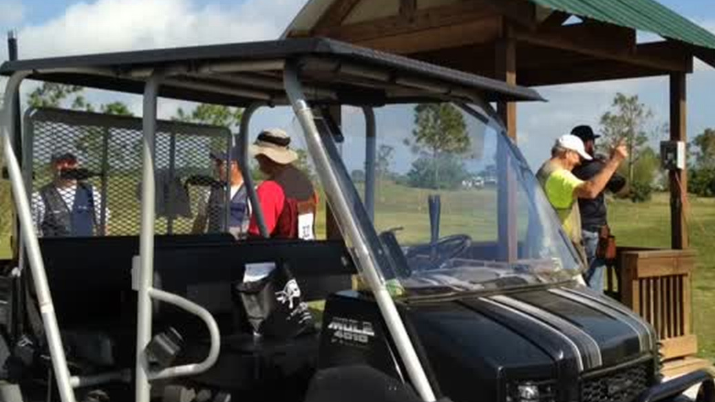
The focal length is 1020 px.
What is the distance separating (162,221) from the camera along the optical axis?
5.22 metres

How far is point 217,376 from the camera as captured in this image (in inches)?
158

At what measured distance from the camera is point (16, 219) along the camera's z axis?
430cm

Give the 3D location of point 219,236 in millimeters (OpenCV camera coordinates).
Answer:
(-739, 190, 5488)

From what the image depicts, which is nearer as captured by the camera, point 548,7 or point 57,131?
point 57,131

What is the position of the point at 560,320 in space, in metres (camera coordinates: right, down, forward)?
(0.70, 0.41, 3.53)

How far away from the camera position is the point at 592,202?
800cm

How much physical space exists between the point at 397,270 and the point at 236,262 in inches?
56.6

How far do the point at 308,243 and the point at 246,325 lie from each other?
93 centimetres

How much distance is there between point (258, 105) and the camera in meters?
5.60

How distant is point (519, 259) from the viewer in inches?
160

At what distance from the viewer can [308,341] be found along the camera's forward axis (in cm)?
425

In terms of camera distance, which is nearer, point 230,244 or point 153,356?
point 153,356

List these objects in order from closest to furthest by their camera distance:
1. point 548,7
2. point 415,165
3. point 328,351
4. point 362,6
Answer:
point 328,351, point 415,165, point 548,7, point 362,6

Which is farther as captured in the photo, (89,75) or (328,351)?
(89,75)

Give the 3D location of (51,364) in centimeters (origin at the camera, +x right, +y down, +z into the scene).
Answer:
(-125, 66, 416)

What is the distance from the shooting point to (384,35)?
29.5 feet

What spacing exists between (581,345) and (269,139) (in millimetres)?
2921

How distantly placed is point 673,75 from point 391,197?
6.38 metres

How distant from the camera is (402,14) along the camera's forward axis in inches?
344

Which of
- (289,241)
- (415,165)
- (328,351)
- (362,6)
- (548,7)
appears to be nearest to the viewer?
(328,351)

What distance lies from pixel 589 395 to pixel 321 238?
297cm

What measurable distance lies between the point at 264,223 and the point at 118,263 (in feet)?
3.96
